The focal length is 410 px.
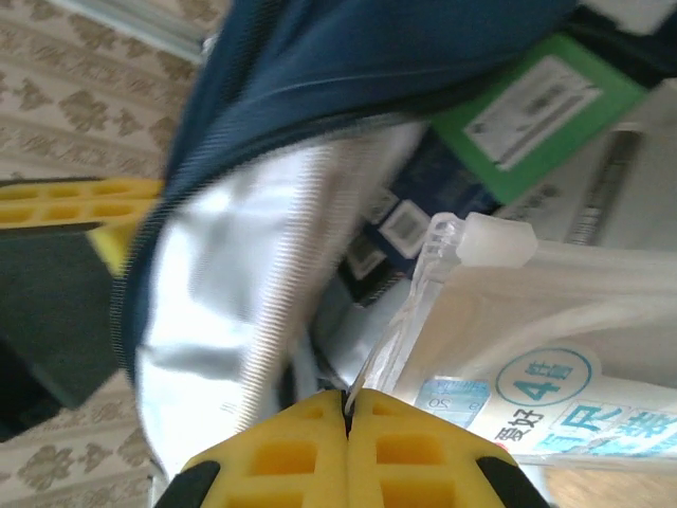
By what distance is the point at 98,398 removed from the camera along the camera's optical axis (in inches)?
26.75

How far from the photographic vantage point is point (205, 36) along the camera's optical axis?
0.768 metres

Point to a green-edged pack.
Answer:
(529, 101)

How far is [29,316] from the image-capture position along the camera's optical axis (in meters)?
0.102

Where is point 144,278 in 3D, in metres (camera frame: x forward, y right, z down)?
(0.100, -0.048, 0.006)

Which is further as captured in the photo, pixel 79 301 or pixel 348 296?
pixel 348 296

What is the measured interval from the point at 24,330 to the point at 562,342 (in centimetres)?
18.8

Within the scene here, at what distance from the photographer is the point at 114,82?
0.697 meters

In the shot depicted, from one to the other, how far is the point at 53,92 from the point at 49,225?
0.693 m

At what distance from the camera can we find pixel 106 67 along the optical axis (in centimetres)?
68.6

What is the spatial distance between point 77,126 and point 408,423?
0.768m

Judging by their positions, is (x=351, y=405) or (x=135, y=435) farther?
(x=135, y=435)

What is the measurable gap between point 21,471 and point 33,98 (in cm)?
55.9

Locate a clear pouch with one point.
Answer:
(550, 307)

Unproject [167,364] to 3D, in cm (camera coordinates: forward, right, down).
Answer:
(10.0, -4.2, 2.7)

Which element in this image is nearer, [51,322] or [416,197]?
[51,322]

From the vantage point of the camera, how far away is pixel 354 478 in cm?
5.8

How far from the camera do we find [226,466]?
6.1 centimetres

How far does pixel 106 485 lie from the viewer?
27.11 inches
